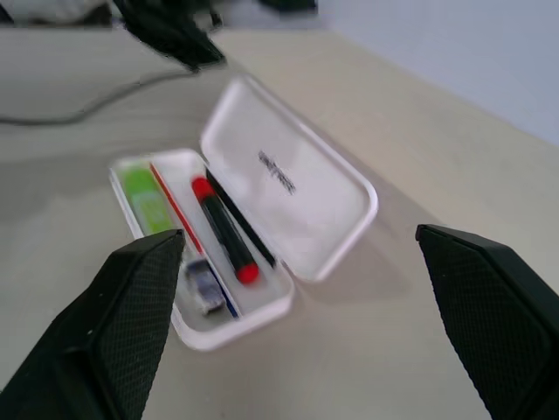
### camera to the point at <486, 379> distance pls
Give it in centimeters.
6.9 centimeters

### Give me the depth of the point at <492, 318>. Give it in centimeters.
6.8 centimeters

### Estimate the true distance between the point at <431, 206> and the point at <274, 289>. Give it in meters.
0.239 meters

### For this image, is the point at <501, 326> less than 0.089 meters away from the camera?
Yes

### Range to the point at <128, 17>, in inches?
8.9 inches

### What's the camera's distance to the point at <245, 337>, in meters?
0.244 meters

